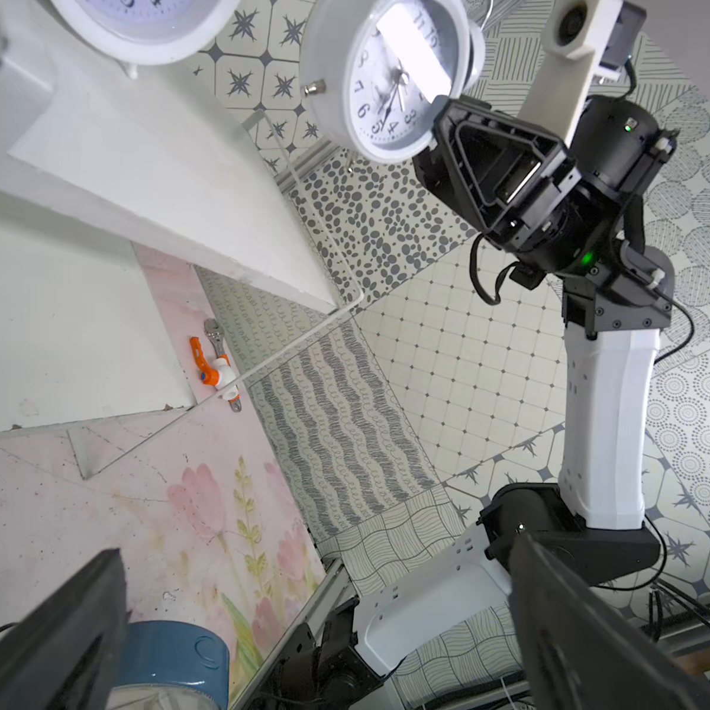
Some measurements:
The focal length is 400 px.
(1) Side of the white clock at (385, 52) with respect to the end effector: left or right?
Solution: right
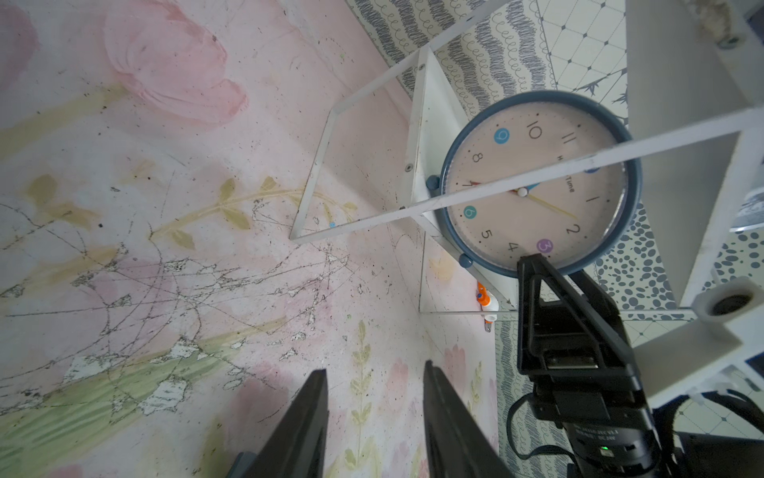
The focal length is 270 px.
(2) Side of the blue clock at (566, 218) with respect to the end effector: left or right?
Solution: right
